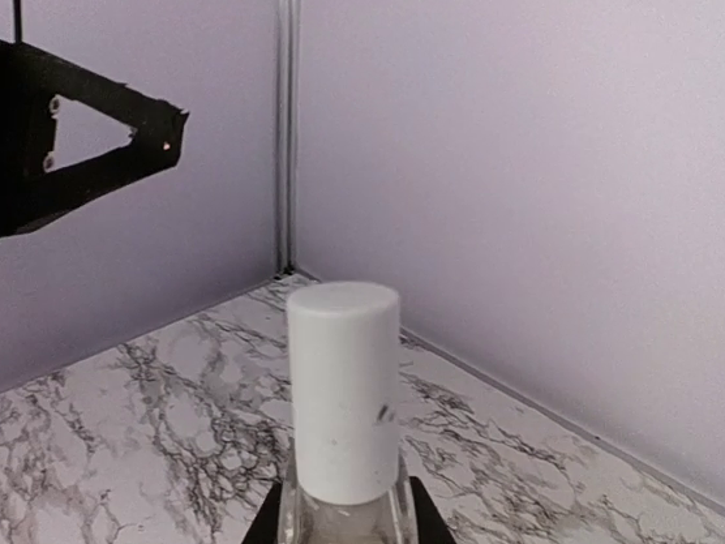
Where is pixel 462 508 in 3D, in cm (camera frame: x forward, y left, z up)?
(42.7, -10.9, -25.0)

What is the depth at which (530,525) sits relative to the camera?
406mm

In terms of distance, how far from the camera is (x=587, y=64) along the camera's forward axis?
42.4cm

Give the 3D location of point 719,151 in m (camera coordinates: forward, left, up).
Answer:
(0.352, -0.368, 0.122)

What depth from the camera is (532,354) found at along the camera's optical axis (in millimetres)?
581

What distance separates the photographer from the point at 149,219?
2.140 ft

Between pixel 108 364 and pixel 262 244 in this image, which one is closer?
pixel 108 364

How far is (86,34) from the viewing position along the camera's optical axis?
0.47 metres

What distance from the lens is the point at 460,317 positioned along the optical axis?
0.65m

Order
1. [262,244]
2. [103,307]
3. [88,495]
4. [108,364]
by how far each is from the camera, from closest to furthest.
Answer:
[88,495], [108,364], [103,307], [262,244]

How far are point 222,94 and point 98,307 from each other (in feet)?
1.30

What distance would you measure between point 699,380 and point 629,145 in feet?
0.94

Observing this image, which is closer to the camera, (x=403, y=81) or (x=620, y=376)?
(x=620, y=376)

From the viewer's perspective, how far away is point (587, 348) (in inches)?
20.57

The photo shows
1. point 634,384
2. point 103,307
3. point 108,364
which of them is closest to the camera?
point 634,384

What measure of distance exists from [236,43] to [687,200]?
0.68 metres

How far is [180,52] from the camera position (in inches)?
22.99

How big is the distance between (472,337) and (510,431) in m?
0.16

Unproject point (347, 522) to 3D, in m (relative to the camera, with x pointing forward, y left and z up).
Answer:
(0.063, 0.002, -0.039)

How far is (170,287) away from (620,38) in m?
0.75

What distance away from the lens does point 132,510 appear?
0.38 m

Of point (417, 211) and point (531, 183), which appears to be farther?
point (417, 211)

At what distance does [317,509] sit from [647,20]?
0.52 meters
